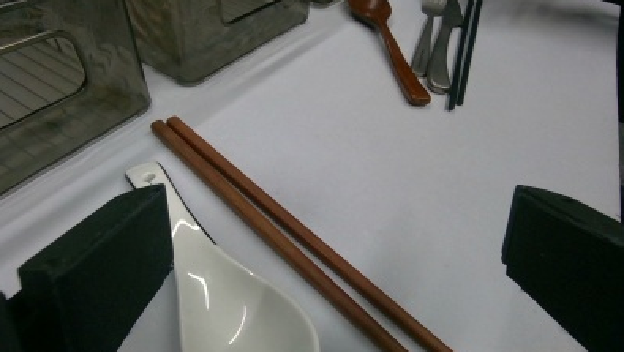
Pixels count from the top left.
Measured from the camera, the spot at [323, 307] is 5.5 inches away.
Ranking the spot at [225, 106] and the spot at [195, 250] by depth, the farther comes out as the spot at [225, 106].
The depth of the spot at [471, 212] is 7.3 inches.
